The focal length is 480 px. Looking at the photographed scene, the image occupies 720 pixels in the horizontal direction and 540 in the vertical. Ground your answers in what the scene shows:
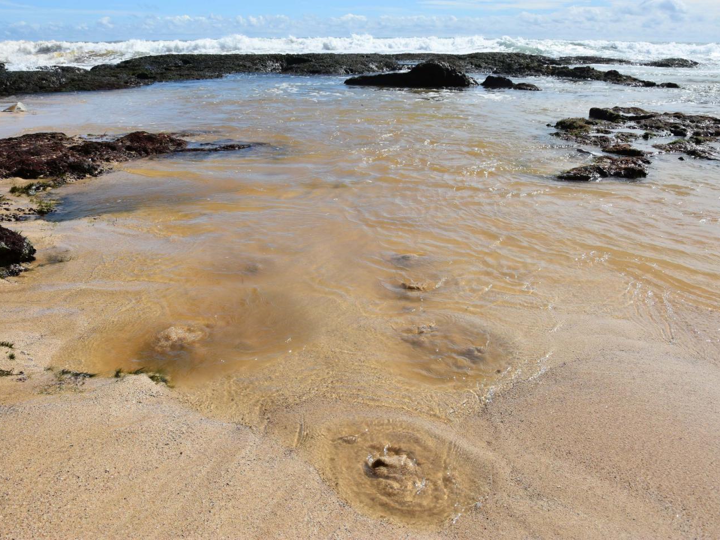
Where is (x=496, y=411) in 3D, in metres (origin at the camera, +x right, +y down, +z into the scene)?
(0.92, 0.96, 3.23)

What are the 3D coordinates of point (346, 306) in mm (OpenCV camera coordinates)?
(-125, 343, 4499)

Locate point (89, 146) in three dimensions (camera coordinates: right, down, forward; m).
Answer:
(-5.40, -2.47, 9.48)

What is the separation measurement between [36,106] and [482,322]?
19355 mm

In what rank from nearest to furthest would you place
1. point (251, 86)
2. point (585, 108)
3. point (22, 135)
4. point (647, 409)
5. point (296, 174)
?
1. point (647, 409)
2. point (296, 174)
3. point (22, 135)
4. point (585, 108)
5. point (251, 86)

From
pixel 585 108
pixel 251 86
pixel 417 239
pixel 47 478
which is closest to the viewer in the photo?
pixel 47 478

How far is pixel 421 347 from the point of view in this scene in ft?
12.9

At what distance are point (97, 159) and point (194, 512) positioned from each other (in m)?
8.71

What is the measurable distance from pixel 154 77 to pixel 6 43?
2206 cm

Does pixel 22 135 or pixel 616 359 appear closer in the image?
pixel 616 359

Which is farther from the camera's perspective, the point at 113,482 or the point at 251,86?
the point at 251,86

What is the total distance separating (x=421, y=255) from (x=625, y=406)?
9.10 ft

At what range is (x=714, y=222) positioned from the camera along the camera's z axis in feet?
21.3

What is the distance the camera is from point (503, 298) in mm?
4661

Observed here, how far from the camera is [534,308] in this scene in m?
4.47

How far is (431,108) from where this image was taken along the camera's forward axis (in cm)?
1628

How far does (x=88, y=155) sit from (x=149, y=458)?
8.51 m

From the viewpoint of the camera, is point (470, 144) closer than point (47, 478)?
No

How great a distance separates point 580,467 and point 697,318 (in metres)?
2.49

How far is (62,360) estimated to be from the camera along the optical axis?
11.5 feet

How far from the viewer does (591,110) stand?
48.0ft

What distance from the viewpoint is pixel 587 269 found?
526cm

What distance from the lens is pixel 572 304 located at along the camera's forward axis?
4.56 m
